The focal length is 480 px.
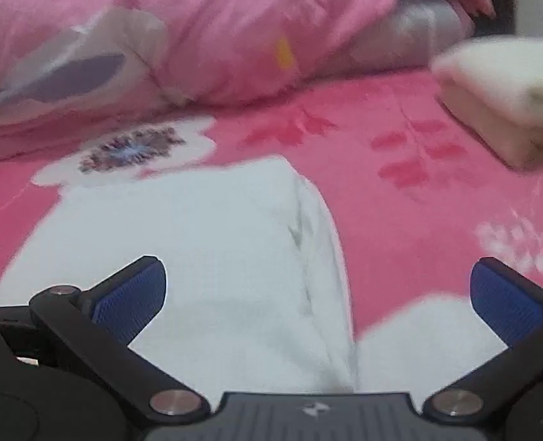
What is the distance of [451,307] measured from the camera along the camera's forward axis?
29.6 centimetres

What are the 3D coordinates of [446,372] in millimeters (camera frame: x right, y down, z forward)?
(96, 89, 249)

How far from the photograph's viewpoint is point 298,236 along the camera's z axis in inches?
12.58

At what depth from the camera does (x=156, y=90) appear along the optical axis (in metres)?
0.70

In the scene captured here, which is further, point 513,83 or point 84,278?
point 513,83

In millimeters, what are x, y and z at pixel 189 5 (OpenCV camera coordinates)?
(-121, -296, 615)

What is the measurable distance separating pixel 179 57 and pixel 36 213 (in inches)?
12.20

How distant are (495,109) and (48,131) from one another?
23.91 inches

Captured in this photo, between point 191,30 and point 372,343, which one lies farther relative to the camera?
point 191,30

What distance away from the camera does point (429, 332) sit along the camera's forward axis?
0.28 meters

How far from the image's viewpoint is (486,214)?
0.39 m

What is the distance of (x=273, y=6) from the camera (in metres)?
0.65

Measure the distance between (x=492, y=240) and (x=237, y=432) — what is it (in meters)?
0.35

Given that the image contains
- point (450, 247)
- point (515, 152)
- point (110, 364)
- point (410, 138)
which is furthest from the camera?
point (410, 138)

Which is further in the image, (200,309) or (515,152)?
(515,152)

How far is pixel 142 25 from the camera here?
0.61 metres

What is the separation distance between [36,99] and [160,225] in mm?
389

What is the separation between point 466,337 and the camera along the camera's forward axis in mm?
270

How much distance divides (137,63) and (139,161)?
0.17m

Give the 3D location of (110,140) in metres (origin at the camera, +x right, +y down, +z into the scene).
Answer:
(-0.235, -0.110, 0.662)

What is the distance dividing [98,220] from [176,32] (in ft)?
1.17

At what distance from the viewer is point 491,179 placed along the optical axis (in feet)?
1.45

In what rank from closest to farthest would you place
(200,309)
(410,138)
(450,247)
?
(200,309) → (450,247) → (410,138)
